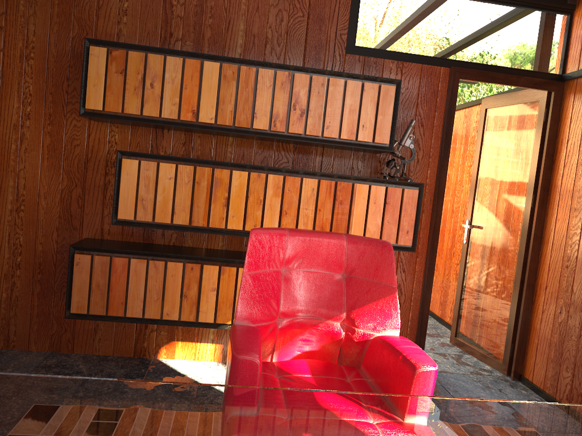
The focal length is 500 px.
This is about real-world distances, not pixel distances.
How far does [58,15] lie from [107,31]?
0.27 metres

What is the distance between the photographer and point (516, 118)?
3461 mm

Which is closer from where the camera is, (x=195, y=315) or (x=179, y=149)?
(x=195, y=315)

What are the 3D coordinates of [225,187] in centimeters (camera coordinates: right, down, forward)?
(-35, -16, 265)

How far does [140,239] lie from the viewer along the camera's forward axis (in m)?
2.94

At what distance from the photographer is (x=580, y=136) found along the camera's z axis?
2.95 m

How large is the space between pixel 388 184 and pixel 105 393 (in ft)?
6.54

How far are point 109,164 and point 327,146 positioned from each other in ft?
4.09

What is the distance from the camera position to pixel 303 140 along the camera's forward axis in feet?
8.84

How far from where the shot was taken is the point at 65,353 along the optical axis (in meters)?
2.93

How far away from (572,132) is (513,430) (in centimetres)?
242

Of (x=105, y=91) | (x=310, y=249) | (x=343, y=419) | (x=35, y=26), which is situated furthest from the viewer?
(x=35, y=26)

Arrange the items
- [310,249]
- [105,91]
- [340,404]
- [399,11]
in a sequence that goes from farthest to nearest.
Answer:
[399,11], [105,91], [310,249], [340,404]

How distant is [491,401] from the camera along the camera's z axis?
51.3 inches

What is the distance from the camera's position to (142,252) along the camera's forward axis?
2651mm

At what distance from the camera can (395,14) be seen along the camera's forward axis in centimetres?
301

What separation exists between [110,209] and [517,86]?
2.56 meters

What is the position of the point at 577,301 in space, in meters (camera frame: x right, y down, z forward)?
(1.61, 0.47, 2.84)

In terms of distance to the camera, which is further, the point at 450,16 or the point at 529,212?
the point at 529,212

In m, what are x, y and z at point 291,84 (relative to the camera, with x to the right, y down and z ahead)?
(0.00, -0.71, 2.67)

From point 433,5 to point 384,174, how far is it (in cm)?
109

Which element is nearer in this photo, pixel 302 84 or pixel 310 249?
pixel 310 249

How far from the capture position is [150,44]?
2.85m
